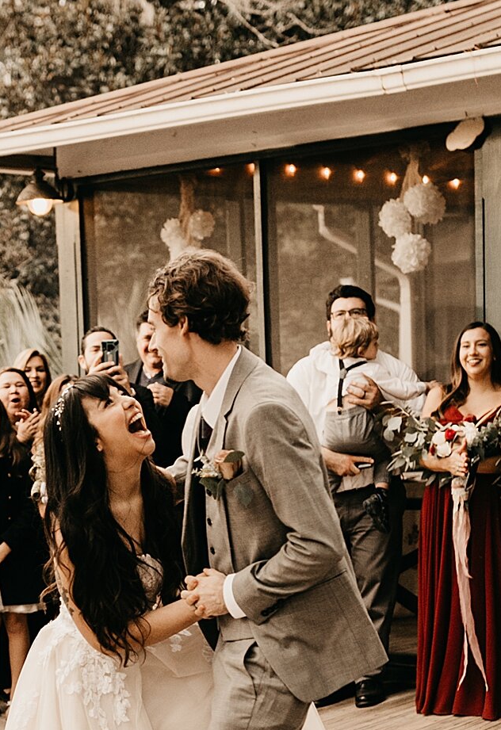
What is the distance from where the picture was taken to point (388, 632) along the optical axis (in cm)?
804

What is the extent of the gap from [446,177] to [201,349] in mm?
4914

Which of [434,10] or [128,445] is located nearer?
[128,445]

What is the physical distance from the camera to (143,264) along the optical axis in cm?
957

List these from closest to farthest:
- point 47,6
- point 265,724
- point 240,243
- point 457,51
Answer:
point 265,724 → point 457,51 → point 240,243 → point 47,6

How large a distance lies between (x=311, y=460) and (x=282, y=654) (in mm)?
413

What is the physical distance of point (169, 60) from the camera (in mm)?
20674

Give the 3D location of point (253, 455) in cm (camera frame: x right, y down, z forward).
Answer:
(1, 19, 347)

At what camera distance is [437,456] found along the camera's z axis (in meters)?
7.60

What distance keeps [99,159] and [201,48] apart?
11.5 metres

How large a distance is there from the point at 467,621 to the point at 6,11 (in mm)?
15612

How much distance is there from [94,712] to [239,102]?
5.11 metres

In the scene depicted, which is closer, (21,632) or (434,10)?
(21,632)

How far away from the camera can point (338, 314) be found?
8070 millimetres

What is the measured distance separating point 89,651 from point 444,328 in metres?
4.87

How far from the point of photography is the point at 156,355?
8.12 meters

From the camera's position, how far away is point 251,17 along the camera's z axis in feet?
69.2

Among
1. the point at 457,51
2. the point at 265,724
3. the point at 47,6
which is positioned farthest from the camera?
the point at 47,6

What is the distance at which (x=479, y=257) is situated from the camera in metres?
8.11

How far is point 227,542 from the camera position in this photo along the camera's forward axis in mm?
3569

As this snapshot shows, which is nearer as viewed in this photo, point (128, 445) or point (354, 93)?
point (128, 445)

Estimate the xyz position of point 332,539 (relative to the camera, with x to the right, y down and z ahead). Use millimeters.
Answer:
(170, 363, 3459)

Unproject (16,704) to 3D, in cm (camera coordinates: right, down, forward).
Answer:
(-53, 78, 374)
